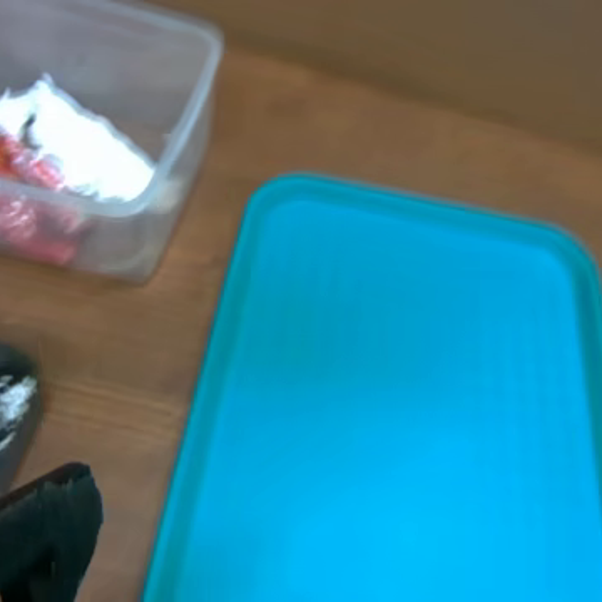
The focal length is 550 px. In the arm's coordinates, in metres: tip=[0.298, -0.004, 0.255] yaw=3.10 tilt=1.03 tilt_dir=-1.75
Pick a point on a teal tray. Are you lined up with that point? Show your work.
Teal tray: pixel (400, 467)
Going straight down, the gripper lands at: (259, 593)
Gap right in the picture ≈ 0.085 m
Gap up in the picture ≈ 0.076 m
Picture right, in the arm's axes = (cos(yaw), sin(yaw)) = (cos(3.10), sin(3.10)) = (-0.999, 0.042)
Picture up, in the arm's axes = (-sin(yaw), cos(yaw)) = (-0.042, -0.999)
Move = gap right × picture right + gap up × picture up = 0.085 × (-0.999, 0.042) + 0.076 × (-0.042, -0.999) = (-0.088, -0.072) m
New position = tip + move = (0.298, -0.004) + (-0.088, -0.072) = (0.210, -0.076) m
Length of the move = √((-0.088)² + (-0.072)²) = 0.114 m
Lined up (within 0.02 m)? 0.114 ≥ 0.02, so no
